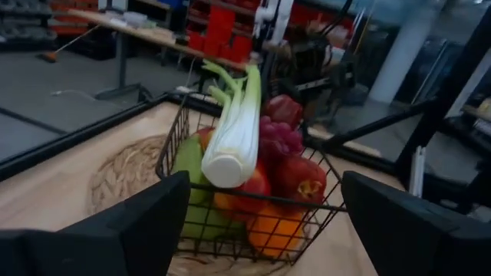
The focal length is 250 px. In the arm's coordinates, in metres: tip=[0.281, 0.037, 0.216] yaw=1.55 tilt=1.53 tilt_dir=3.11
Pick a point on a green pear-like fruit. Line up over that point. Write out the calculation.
Green pear-like fruit: at (189, 152)
Going straight down, the gripper lands: below the image
Offset right in the image ≈ -0.062 m
Offset up in the image ≈ 0.207 m
Image right, in the arm's axes = (cos(yaw), sin(yaw)) = (cos(1.55), sin(1.55)) = (0.021, 1.000)
Image up, in the arm's axes = (-sin(yaw), cos(yaw)) = (-1.000, 0.021)
Move = offset right × image right + offset up × image up = -0.062 × (0.021, 1.000) + 0.207 × (-1.000, 0.021) = (-0.208, -0.058) m
Target = tip + move = (0.281, 0.037) + (-0.208, -0.058) = (0.073, -0.021) m
Length of the move = √((-0.208)² + (-0.058)²) = 0.216 m
Lined up before moving (within 0.02 m)? 0.216 ≥ 0.02, so no
